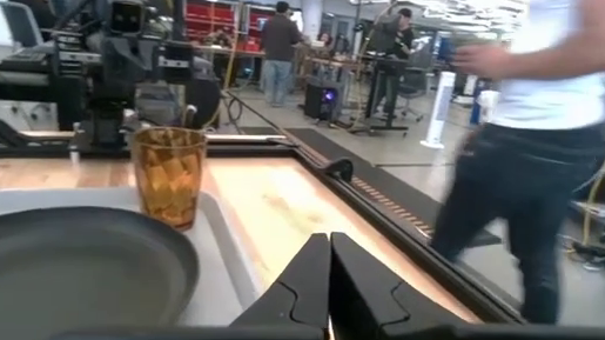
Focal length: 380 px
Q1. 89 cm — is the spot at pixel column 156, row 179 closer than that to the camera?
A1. yes

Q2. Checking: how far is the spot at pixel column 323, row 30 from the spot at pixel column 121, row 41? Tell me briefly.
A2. Somewhere around 486.6 cm.

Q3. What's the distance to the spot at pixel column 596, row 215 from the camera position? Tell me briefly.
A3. Its depth is about 265.7 cm.

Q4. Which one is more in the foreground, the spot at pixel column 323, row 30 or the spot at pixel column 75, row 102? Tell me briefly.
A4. The closer one is the spot at pixel column 75, row 102.

